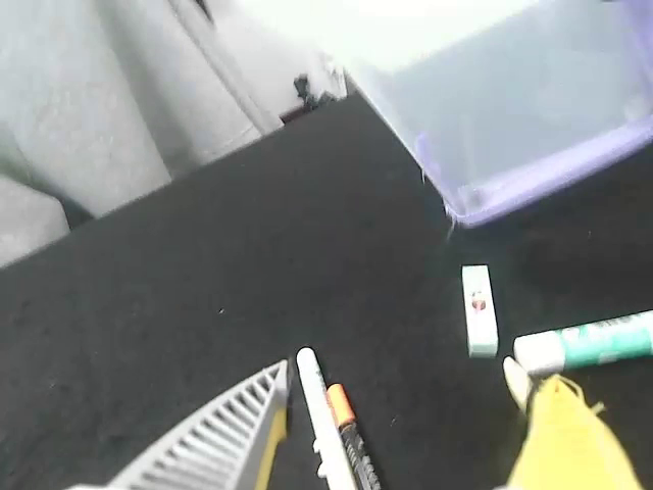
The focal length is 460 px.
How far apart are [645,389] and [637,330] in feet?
0.108

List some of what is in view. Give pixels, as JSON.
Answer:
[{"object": "green-labelled marker", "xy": [596, 343]}, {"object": "small white eraser", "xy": [479, 308]}]

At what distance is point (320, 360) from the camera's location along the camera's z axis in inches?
12.09

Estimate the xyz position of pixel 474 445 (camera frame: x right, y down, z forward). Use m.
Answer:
(0.087, 0.113, 0.256)

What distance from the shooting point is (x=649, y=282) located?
11.43 inches

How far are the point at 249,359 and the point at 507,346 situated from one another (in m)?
0.167

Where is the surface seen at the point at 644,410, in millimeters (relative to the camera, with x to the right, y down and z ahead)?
(177, 92, 249)

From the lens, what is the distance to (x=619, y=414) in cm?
25.1

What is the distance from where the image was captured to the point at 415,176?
39.7cm

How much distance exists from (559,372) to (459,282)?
8.1cm

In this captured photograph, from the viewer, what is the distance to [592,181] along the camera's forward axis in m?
0.351

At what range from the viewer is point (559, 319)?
289 millimetres

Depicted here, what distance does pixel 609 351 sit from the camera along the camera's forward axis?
0.879 ft

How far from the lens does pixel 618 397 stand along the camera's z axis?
256 mm
